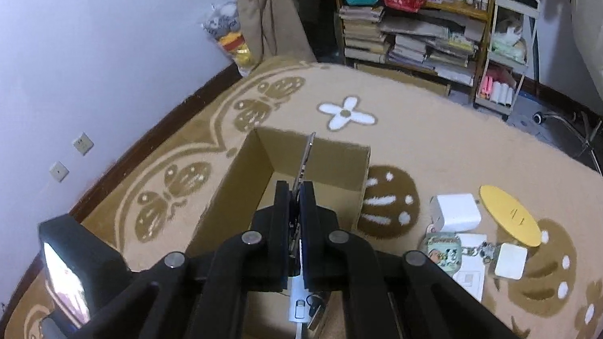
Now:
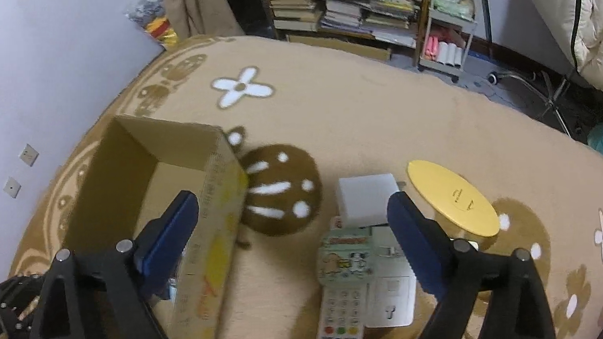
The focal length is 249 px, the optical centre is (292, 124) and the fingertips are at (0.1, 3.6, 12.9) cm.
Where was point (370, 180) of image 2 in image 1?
[458, 197]
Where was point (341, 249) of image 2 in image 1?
[440, 246]
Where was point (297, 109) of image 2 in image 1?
[397, 137]
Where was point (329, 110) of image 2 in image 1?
[421, 140]
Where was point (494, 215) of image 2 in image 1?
[538, 230]
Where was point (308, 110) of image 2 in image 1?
[405, 139]
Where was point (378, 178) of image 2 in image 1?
[463, 196]
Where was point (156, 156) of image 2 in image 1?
[274, 166]
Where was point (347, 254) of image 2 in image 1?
[444, 249]
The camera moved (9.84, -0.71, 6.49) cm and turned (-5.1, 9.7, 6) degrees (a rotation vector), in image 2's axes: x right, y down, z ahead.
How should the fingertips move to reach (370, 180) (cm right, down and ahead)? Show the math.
In image 1: (458, 197)
Lens distortion: too large to triangulate
Depth: about 24.1 cm
Right of the camera: about 8.0 cm
Down from the camera: about 5.7 cm
Offset = (right, down, depth) - fingertips = (8.0, 5.7, 24.1) - (0.1, 3.6, 12.9) = (7.9, 2.1, 11.2) cm
Would the fingertips close on that exact spot? no
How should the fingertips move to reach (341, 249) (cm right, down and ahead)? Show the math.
In image 1: (440, 246)
Lens distortion: too large to triangulate
Depth: about 19.3 cm
Right of the camera: about 4.2 cm
Down from the camera: about 10.8 cm
Offset = (right, down, depth) - fingertips = (4.2, 10.8, 19.3) - (0.1, 3.6, 12.9) = (4.1, 7.2, 6.4) cm
Would the fingertips close on that exact spot? no
